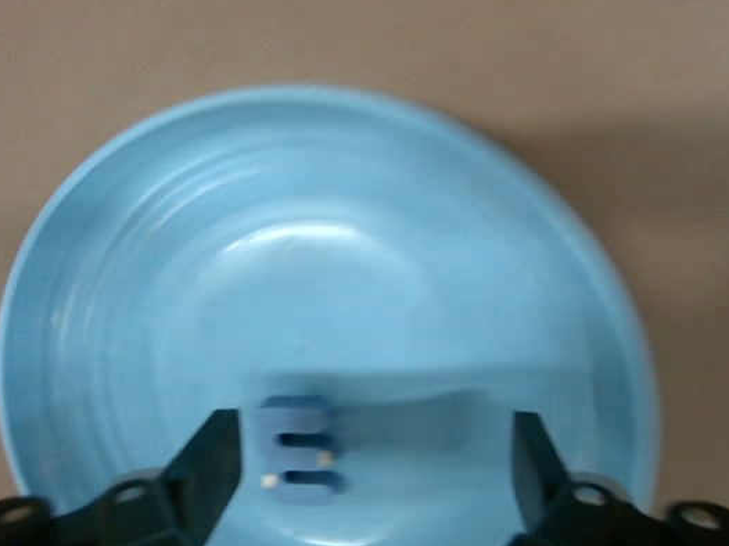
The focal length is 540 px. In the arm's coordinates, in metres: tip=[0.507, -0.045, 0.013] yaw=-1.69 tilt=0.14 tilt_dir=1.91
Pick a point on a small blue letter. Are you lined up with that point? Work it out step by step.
Small blue letter: pixel (297, 449)
Where the gripper would land: (383, 427)
Gap right in the image ≈ -0.027 m
Gap up in the image ≈ -0.006 m
Image right, in the arm's axes = (cos(yaw), sin(yaw)) = (cos(-1.69), sin(-1.69)) = (-0.119, -0.993)
Image up, in the arm's axes = (-sin(yaw), cos(yaw)) = (0.993, -0.119)
Move = gap right * image right + gap up * image up = -0.027 * (-0.119, -0.993) + (-0.006) * (0.993, -0.119) = (-0.003, 0.028) m
New position = tip + move = (0.507, -0.045) + (-0.003, 0.028) = (0.504, -0.017) m
Distance to move = sqrt((-0.003)^2 + 0.028^2) = 0.028 m
Lined up (within 0.02 m)? 0.028 >= 0.02, so no
